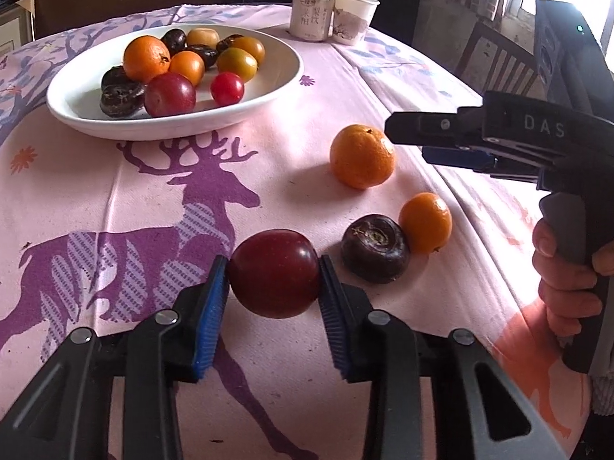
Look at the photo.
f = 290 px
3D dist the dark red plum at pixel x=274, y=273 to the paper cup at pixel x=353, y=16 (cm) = 41.8
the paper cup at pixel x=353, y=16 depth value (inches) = 14.6
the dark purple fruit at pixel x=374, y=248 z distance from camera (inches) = 5.6
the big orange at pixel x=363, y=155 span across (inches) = 1.8
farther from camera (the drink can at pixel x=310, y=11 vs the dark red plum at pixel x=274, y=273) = drink can
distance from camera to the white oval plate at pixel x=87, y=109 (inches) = 8.7
